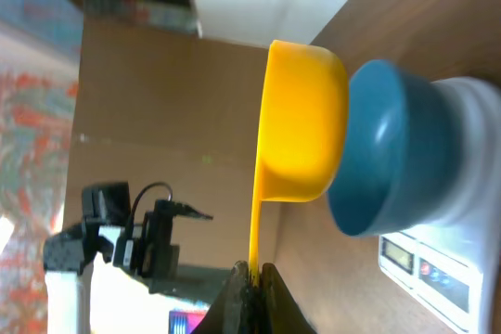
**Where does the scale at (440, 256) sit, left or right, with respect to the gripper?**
right

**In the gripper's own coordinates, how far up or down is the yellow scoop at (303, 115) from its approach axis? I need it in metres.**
0.043 m up

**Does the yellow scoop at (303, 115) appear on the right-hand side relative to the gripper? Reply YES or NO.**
YES

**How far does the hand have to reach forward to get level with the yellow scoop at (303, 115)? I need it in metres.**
about 0.035 m

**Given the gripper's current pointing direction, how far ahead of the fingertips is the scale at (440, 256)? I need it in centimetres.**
about 14.4 cm

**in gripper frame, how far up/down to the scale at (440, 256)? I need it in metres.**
0.118 m down

